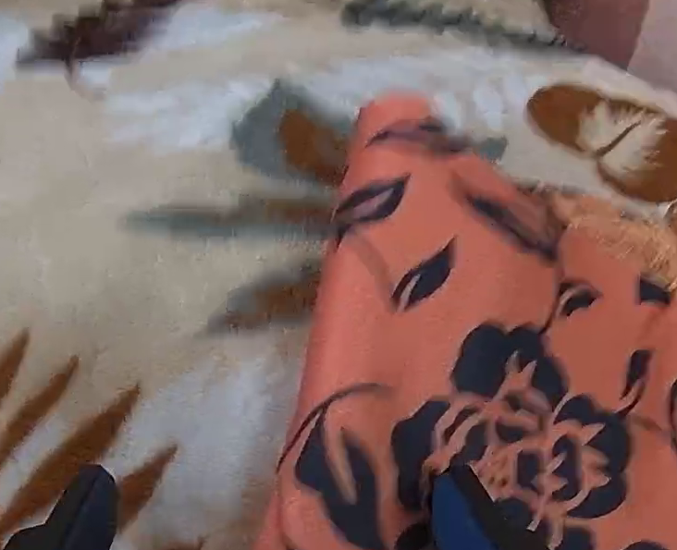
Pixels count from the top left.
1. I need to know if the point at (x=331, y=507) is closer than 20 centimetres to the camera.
yes
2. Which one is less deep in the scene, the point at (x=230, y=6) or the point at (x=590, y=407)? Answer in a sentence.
Of the point at (x=230, y=6) and the point at (x=590, y=407), the lower depth value goes to the point at (x=590, y=407).
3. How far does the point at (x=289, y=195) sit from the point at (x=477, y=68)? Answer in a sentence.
The estimated distance from the point at (x=289, y=195) to the point at (x=477, y=68) is 16.7 centimetres.
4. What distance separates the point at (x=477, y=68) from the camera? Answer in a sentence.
The distance from the camera to the point at (x=477, y=68) is 30.2 centimetres.
